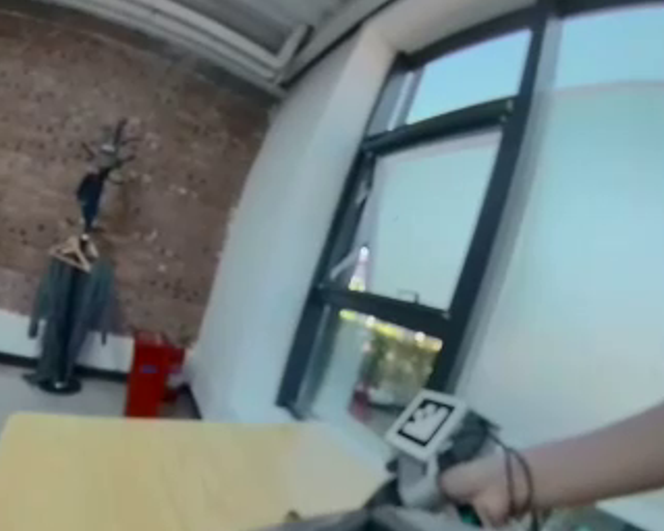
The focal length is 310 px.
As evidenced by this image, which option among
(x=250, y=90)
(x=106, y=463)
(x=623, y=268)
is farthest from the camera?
(x=250, y=90)

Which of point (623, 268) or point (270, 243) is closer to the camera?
point (623, 268)

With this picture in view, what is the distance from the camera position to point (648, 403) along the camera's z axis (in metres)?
0.475

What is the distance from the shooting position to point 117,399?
1.881 m

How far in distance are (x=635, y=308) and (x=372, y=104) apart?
1.748 metres

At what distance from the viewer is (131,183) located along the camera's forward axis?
7.462ft

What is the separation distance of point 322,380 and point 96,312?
1.690 metres

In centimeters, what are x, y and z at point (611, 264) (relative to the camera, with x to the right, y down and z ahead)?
(75.3, -5.2, 68.5)

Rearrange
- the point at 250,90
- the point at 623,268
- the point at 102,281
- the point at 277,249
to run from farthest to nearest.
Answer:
the point at 250,90 > the point at 102,281 > the point at 277,249 > the point at 623,268

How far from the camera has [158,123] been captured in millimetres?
2348

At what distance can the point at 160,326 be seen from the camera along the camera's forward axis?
240.4cm

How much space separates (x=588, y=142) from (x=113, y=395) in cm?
293.8

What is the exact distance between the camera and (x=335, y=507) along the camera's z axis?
35.4cm

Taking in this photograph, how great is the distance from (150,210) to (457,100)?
2.196 metres

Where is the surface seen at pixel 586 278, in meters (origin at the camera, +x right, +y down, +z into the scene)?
(0.704, -0.003, 0.727)

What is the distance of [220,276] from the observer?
2434mm

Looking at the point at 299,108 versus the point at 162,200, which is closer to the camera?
the point at 299,108

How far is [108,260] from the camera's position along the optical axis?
219.6 centimetres

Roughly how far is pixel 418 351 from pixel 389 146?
1075 millimetres

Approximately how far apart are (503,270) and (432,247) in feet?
1.358

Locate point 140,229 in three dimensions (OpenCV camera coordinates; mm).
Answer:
(-1462, -337, 2319)

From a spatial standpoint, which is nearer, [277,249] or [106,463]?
[106,463]

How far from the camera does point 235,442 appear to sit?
1.574 ft
